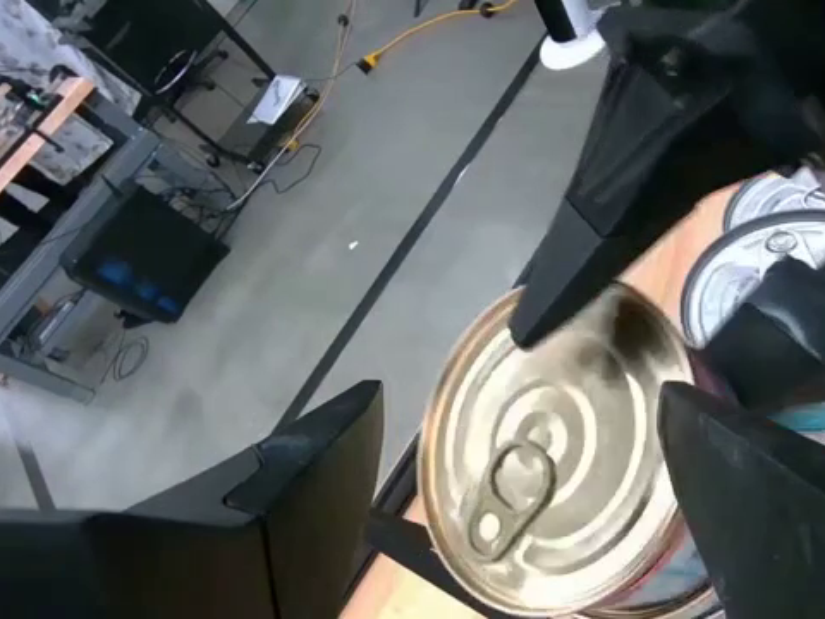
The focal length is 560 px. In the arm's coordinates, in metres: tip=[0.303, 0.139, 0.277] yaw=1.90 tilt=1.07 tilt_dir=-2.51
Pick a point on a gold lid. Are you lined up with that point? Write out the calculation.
Gold lid: at (545, 489)
Where the gripper would land if it went straight down: (594, 480)
Gap right in the image ~ -0.013 m
Gap up in the image ~ -0.001 m
Image right, in the arm's axes = (cos(yaw), sin(yaw)) = (cos(1.90), sin(1.90)) = (-0.323, 0.946)
Image up, in the arm's axes = (-sin(yaw), cos(yaw)) = (-0.946, -0.323)
Move = gap right * image right + gap up * image up = -0.013 * (-0.323, 0.946) + (-0.001) * (-0.946, -0.323) = (0.005, -0.012) m
Goal = tip + move = (0.303, 0.139) + (0.005, -0.012) = (0.308, 0.127) m
Distance to move = sqrt(0.005**2 + (-0.012)**2) = 0.013 m
Lined up (within 0.02 m)? 0.013 < 0.02, so yes
